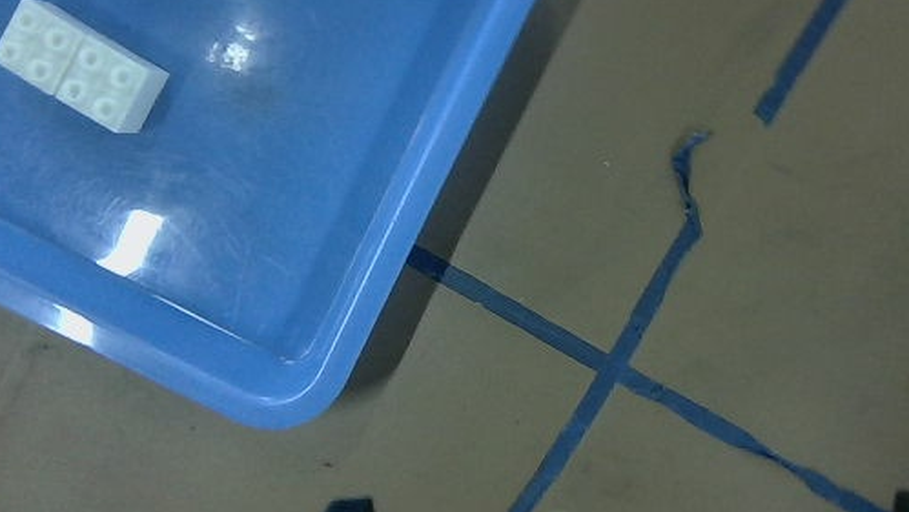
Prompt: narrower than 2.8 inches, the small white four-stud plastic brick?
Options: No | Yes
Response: Yes

